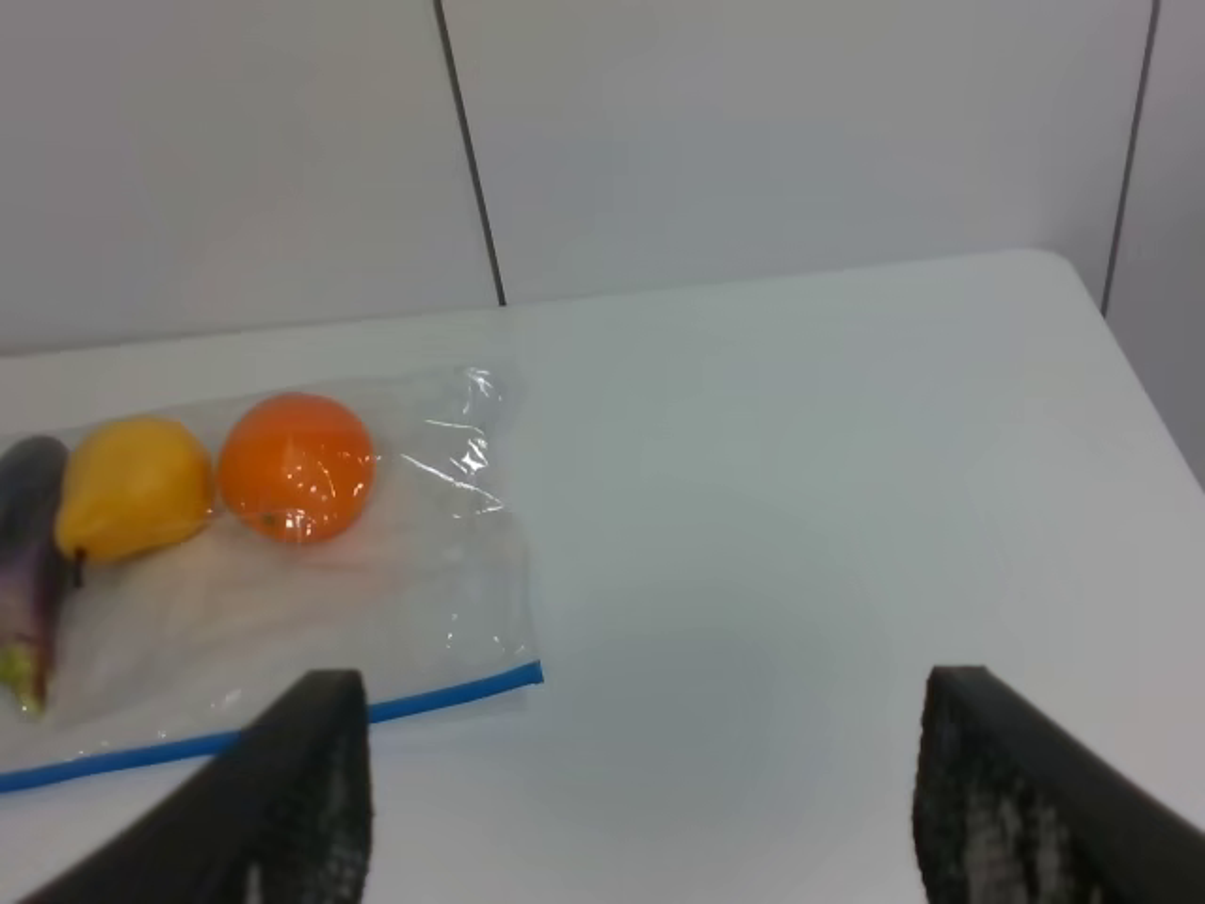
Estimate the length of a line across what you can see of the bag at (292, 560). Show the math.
True span ≈ 22.3 cm
Edge pixels: (63, 604), (512, 519)
Span in pixels = sqrt((512 - 63)^2 + (604 - 519)^2) = 457 px
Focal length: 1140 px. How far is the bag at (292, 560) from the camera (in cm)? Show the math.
Depth = focal length * true span / span in pixels = 1140 * 22.3 / 457 = 55.6 cm
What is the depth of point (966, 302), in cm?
68.6
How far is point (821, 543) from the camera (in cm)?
54.8
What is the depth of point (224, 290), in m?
0.725
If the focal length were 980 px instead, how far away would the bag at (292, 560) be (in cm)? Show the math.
Depth = focal length * true span / span in pixels = 980 * 22.3 / 457 = 47.8 cm
